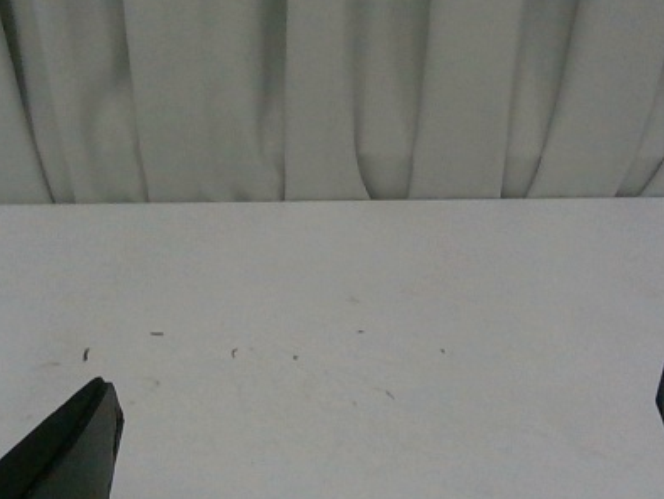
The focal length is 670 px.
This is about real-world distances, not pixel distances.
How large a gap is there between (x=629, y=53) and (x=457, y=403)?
329 millimetres

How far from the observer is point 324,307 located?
1.789 feet

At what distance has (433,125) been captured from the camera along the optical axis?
1.901ft

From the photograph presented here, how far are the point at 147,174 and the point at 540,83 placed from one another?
359mm

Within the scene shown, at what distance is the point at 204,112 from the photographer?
0.577 m

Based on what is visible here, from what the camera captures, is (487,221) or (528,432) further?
(487,221)

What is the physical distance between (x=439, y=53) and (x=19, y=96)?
36.1cm

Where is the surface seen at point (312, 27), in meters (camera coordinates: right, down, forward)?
(-0.016, -0.178, 0.534)

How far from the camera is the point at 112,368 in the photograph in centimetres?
46.6

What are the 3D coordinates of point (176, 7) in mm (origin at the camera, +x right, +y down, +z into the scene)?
(-123, -191, 520)

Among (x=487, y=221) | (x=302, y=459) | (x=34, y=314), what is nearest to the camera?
(x=302, y=459)

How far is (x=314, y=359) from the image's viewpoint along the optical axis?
0.489 metres

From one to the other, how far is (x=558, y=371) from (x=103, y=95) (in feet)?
1.418

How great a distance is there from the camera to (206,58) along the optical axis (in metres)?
0.551

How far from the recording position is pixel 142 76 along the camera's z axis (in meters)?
0.551

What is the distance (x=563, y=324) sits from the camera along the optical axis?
535 mm

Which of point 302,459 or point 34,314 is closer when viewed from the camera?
point 302,459

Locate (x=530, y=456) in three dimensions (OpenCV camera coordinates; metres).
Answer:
(0.122, 0.127, 0.421)

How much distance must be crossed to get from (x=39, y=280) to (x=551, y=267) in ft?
1.465

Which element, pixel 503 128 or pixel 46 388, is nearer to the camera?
pixel 46 388

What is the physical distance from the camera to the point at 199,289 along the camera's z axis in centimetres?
56.0

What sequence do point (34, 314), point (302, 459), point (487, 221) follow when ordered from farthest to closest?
point (487, 221), point (34, 314), point (302, 459)

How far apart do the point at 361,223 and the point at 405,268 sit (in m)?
0.084
